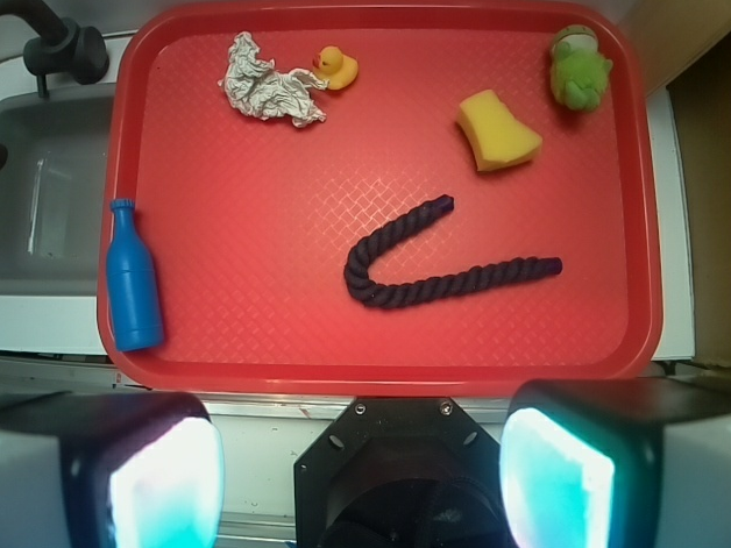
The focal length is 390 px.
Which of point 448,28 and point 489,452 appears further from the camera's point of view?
point 448,28

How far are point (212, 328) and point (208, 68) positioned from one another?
214 mm

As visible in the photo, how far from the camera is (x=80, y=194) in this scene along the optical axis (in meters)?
0.301

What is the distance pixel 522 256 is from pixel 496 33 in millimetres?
186

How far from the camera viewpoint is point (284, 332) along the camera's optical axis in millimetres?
285

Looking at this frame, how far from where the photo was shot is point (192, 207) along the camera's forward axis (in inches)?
11.57

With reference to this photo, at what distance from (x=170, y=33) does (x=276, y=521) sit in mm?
403

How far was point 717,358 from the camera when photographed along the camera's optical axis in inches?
10.59

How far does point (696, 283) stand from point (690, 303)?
0.016 metres

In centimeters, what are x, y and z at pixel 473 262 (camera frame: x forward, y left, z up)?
(29.0, -8.0, 0.9)

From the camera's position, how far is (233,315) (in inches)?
11.27

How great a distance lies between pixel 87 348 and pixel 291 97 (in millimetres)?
254

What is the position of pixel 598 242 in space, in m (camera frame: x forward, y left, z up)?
(0.292, -0.178, 0.024)

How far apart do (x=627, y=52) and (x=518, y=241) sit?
0.590 feet

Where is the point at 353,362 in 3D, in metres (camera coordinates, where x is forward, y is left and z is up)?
(0.282, 0.009, -0.065)

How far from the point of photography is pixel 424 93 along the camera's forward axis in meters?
0.303

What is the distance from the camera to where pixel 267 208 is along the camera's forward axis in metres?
0.293

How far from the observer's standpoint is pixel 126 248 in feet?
0.879

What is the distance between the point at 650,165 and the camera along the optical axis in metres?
0.282
